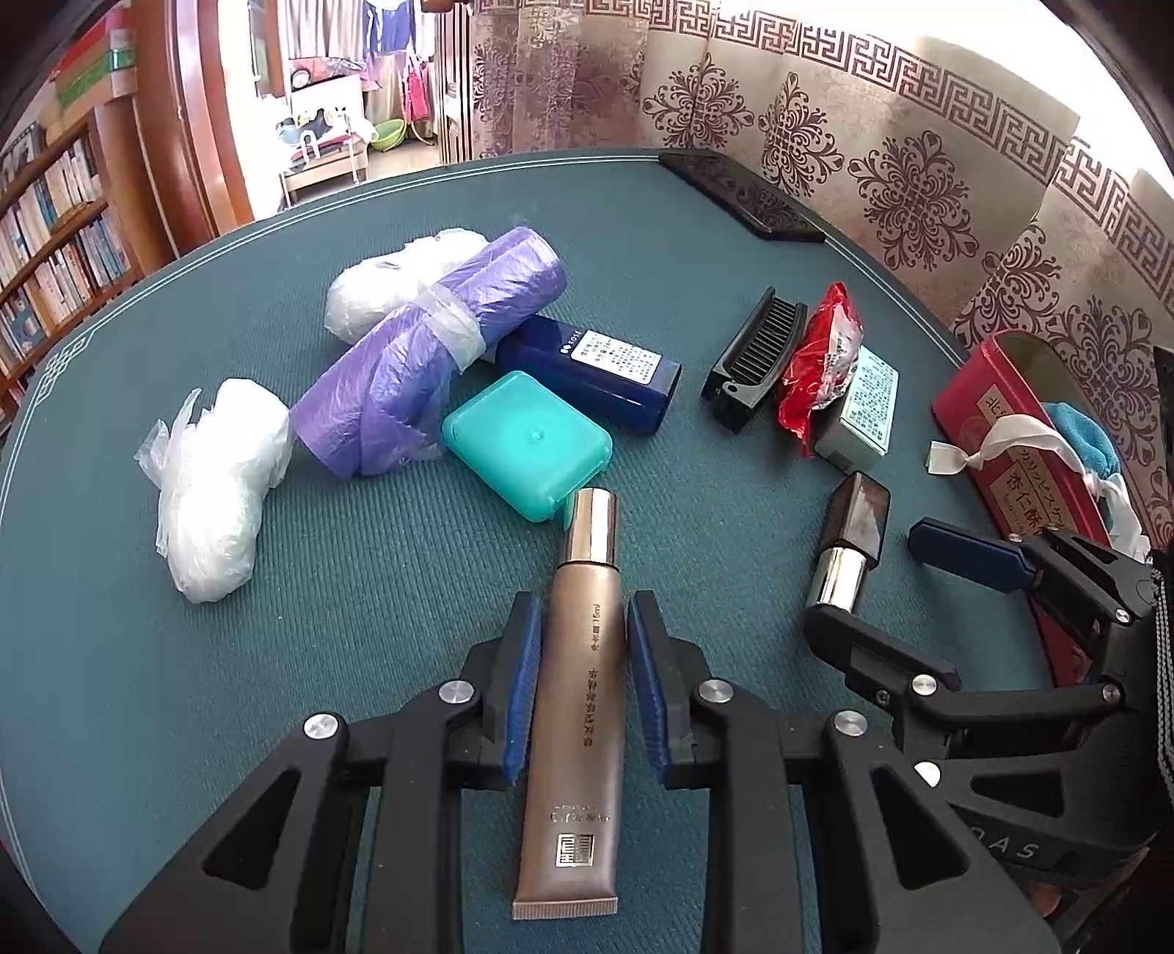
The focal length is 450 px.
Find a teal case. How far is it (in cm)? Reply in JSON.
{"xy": [519, 435], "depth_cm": 14.5}
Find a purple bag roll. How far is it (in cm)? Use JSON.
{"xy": [373, 415], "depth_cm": 12.7}
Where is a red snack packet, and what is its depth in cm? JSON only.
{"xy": [821, 369], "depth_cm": 16.1}
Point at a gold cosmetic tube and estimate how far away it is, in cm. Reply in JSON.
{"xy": [577, 733], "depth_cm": 10.0}
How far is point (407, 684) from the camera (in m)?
0.116
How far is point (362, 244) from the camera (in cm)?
23.3
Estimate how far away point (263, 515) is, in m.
0.137
